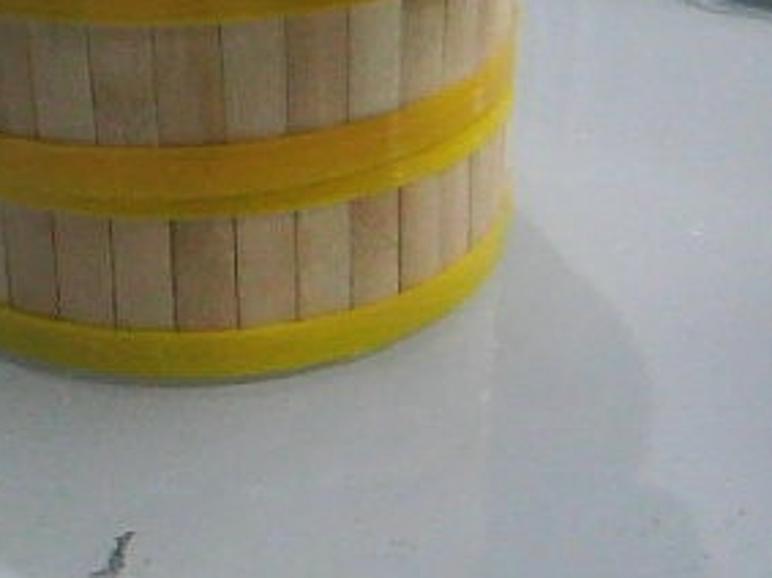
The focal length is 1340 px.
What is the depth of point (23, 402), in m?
0.398
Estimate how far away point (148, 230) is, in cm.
38.3
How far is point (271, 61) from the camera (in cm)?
36.1
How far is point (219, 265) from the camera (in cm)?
38.7
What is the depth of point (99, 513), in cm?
35.4
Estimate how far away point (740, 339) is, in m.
0.428
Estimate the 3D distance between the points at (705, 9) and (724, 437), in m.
0.378
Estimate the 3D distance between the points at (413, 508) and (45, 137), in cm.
14.1
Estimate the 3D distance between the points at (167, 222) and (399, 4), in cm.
9.0
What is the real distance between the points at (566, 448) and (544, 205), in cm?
14.8
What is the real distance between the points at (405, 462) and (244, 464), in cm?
4.5
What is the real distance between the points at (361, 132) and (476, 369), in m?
0.088
